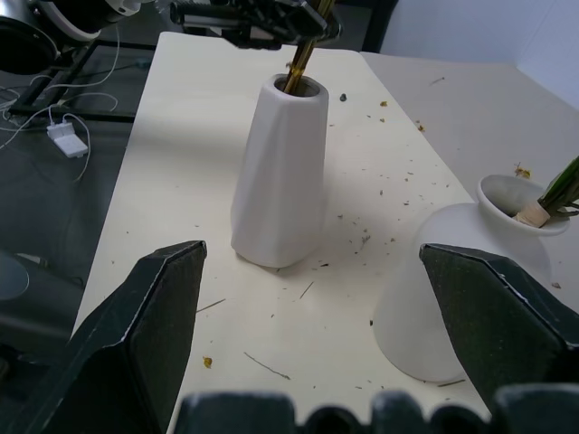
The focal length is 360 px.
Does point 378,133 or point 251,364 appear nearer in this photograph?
point 251,364

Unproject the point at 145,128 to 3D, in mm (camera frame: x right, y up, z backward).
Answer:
(-171, 108, -436)

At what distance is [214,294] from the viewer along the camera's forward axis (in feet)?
0.930

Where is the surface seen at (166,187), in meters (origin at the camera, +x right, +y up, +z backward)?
(-0.121, 0.030, -0.365)

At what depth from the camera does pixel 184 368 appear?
8.1cm

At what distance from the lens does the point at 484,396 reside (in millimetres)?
75

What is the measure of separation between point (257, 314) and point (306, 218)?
84mm

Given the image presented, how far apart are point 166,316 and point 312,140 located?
0.604ft

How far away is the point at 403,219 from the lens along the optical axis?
1.255 ft

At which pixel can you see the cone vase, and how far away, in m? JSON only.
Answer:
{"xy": [280, 182], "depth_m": 0.249}

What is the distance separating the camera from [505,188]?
7.73 inches

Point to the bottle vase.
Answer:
(412, 312)

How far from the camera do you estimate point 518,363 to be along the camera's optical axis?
66 mm

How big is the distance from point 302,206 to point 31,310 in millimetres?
328

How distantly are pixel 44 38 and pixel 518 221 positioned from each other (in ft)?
1.212

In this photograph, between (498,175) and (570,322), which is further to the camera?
(498,175)

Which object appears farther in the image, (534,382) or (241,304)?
(241,304)

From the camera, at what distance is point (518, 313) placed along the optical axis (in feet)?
0.217

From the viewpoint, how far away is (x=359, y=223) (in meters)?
0.364
